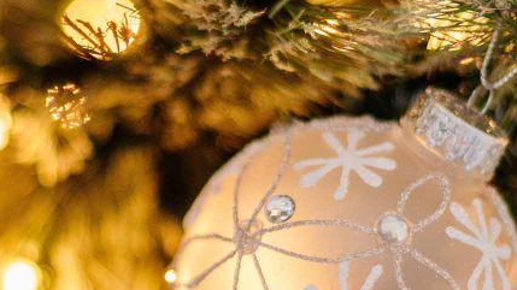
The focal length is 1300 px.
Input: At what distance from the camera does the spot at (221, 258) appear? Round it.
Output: around 30 centimetres
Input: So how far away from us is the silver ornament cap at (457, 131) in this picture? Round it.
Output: around 29 centimetres
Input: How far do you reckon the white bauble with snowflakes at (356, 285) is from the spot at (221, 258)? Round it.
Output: around 3 centimetres
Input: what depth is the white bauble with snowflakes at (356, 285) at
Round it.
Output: around 29 centimetres
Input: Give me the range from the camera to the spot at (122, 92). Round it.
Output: around 32 centimetres
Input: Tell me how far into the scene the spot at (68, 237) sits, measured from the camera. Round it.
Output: around 34 centimetres
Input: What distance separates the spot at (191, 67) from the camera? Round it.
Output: around 31 centimetres
